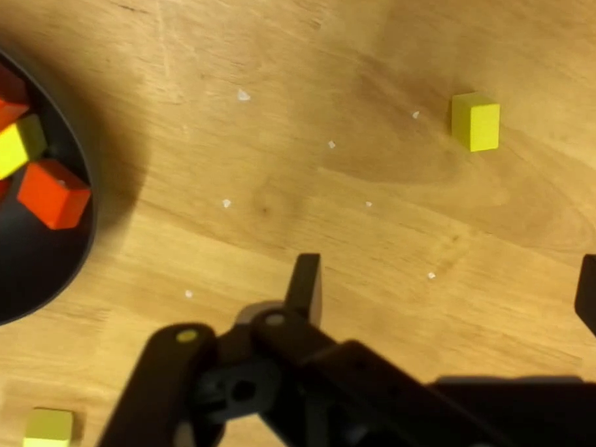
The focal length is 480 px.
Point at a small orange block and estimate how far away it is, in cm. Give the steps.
Position in the image: (54, 194)
Edge pixels: (36, 215), (70, 172)
Apparent size = √((70 - 36)² + (215 - 172)²) = 55 px
Physical size ≈ 3.1 cm
Depth = focal length × physical size / apparent size = 480 × 3.1 / 55 = 27.1 cm
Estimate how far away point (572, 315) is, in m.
0.416
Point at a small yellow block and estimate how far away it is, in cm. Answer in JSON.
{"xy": [475, 110], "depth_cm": 28.3}
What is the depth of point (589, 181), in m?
0.360
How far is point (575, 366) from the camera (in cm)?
44.4
